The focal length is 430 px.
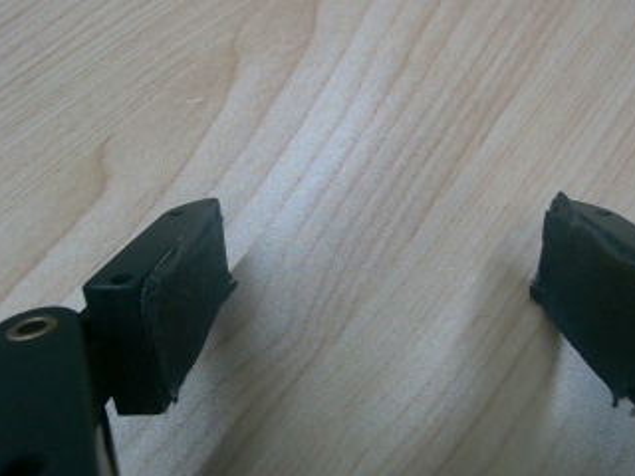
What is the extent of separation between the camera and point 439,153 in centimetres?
11.6

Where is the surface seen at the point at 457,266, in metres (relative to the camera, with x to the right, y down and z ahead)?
(0.034, 0.007, 0.102)

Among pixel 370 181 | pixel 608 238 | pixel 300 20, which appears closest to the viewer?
pixel 608 238

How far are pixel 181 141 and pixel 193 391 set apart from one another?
68 mm

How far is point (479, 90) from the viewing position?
0.125 m

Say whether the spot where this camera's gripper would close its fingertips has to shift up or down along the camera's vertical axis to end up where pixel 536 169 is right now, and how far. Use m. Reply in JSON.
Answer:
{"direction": "up", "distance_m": 0.021}

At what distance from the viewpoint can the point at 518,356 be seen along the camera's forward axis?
0.302 feet

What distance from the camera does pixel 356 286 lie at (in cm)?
10.2

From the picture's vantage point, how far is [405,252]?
4.12 inches

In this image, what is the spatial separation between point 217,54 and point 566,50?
0.110 meters

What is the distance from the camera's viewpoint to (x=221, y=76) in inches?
5.25

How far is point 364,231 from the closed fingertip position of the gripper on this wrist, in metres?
0.009

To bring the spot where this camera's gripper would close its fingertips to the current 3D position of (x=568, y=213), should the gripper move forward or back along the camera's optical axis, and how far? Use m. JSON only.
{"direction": "back", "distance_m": 0.034}

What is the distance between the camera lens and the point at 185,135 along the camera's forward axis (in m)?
0.125

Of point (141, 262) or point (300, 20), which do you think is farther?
point (300, 20)

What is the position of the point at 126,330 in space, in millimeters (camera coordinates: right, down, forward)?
(-28, 14, 66)

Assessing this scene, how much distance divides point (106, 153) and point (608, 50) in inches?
6.08

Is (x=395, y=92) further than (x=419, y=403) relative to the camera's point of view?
Yes

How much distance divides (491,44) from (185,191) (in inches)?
4.08

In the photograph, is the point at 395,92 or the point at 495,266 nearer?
the point at 495,266

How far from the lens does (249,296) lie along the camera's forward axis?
0.338ft

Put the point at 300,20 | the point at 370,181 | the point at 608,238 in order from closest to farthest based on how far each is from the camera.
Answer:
the point at 608,238 → the point at 370,181 → the point at 300,20

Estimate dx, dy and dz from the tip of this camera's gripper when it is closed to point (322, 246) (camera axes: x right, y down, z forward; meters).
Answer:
(-0.018, 0.000, -0.003)

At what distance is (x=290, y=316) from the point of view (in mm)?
100

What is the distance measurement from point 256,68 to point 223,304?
0.245 feet

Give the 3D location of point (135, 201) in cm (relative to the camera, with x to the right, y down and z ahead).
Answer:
(-4.7, -1.0, 11.7)
